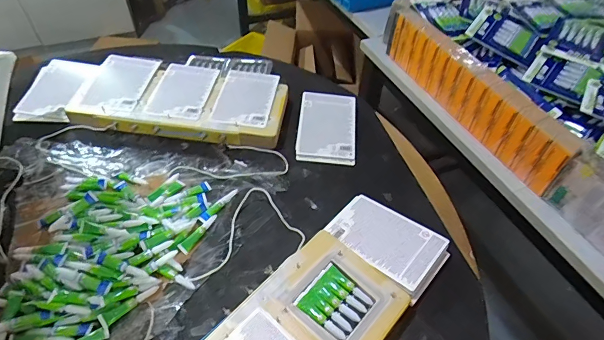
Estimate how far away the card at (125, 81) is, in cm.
83.4
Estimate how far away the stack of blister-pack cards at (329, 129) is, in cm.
81.0
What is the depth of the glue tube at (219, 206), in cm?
67.1
